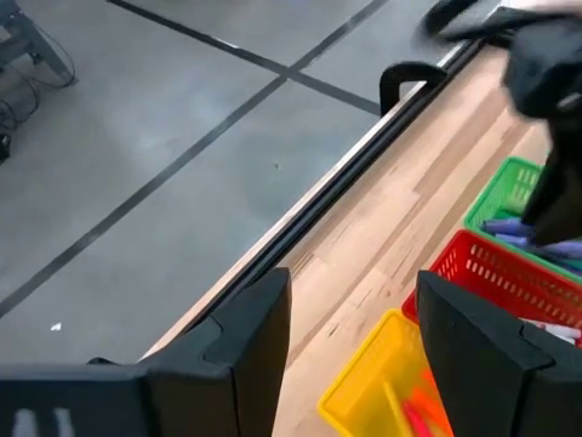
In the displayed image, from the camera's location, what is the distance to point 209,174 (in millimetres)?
1894

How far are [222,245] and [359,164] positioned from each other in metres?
1.173

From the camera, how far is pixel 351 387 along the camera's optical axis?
13.56 inches

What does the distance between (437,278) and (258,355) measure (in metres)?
0.051

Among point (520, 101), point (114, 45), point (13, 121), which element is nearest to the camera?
point (520, 101)

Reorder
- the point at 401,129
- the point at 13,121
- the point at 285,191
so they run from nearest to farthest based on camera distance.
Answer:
the point at 401,129 < the point at 285,191 < the point at 13,121

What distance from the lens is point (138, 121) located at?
2.302 m

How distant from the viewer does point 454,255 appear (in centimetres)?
38.6

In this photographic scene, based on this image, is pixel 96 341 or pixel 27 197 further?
pixel 27 197

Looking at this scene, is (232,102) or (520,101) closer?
(520,101)

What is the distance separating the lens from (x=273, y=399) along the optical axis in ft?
0.286

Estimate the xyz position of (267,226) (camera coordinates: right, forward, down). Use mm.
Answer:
(-92, 1619, 32)

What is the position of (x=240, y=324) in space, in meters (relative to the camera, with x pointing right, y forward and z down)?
(-0.009, 0.073, 0.019)

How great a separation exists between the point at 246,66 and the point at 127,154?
2.818ft

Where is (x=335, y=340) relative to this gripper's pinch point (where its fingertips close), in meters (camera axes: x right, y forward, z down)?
(0.027, 0.299, 0.107)

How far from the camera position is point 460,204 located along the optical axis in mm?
463

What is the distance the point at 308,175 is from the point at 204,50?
141.5cm

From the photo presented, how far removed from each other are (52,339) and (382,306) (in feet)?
5.161

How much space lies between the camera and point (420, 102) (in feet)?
1.860

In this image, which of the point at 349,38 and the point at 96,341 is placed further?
the point at 349,38

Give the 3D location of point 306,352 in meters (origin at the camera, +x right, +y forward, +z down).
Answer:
(0.017, 0.408, 0.140)

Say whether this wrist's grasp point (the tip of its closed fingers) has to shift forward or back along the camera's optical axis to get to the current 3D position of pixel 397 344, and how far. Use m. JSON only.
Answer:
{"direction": "forward", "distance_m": 0.266}

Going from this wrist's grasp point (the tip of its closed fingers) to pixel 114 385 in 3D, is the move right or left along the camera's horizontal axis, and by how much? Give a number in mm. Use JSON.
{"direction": "left", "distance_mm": 35}

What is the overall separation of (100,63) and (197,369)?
3.225m

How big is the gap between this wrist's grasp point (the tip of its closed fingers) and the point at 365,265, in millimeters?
349

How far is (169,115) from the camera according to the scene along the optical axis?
2264 mm

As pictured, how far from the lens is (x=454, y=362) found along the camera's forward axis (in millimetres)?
81
